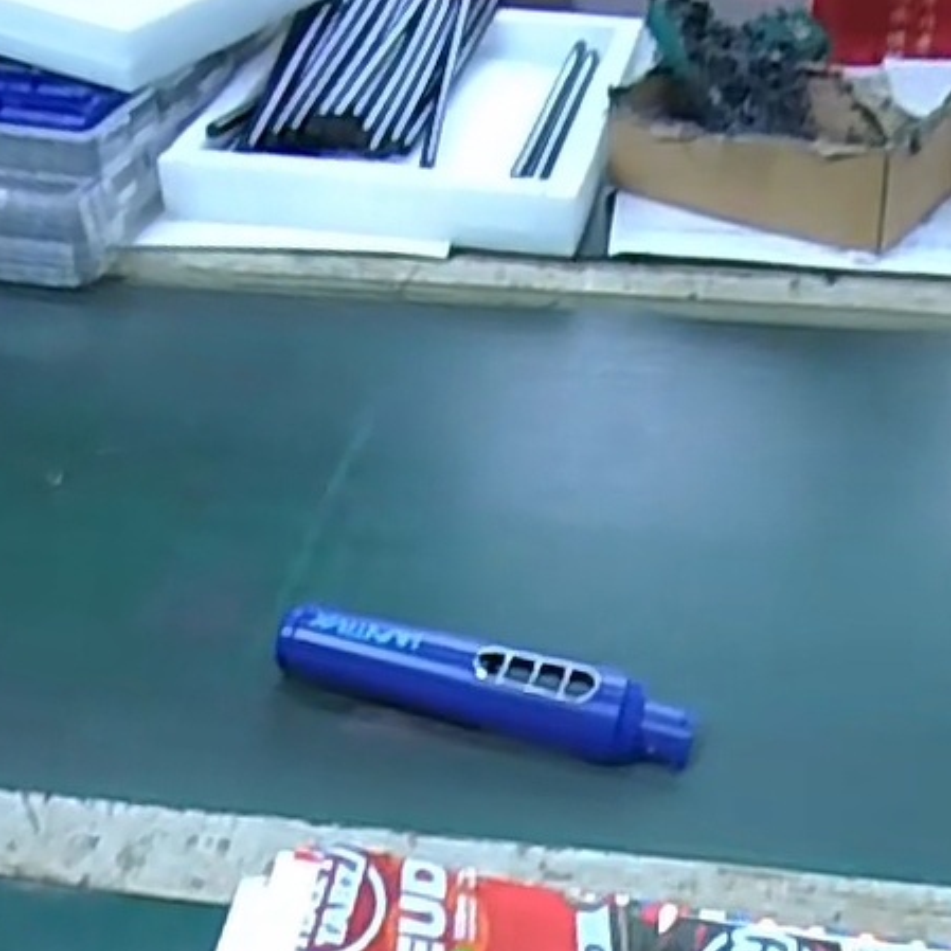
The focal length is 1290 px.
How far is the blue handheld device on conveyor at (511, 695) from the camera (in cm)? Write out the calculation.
Edge pixels: (280, 629), (694, 741)
Actual size ~ 17.4 cm
Size in pixels = sqrt((694 - 280)**2 + (741 - 629)**2) = 429 px
Depth = focal length * actual size / size in pixels = 1290 * 17.4 / 429 = 52.3 cm
